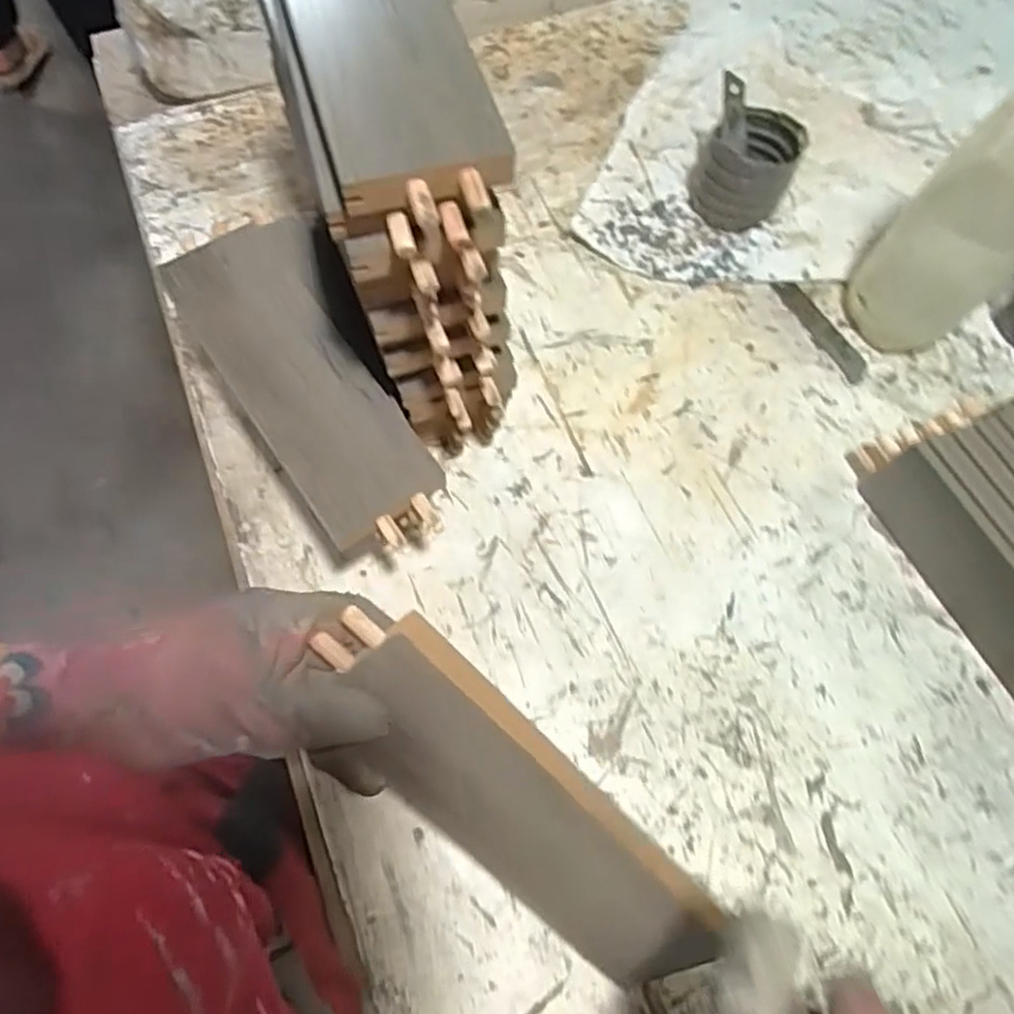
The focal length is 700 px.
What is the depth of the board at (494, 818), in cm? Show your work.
Edges: (344, 674), (721, 949)
True size parallel to the image plane ~ 19.7 cm
Size in the image = sqrt((721 - 344)**2 + (949 - 674)**2) = 467 px
Distance from the camera = focal length * true size / size in the image = 700 * 19.7 / 467 = 29.5 cm
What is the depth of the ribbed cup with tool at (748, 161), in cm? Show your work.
Edges: (743, 80), (697, 214)
True size parallel to the image plane ~ 10.1 cm
Size in the image = sqrt((743 - 697)**2 + (214 - 80)**2) = 142 px
Distance from the camera = focal length * true size / size in the image = 700 * 10.1 / 142 = 49.8 cm
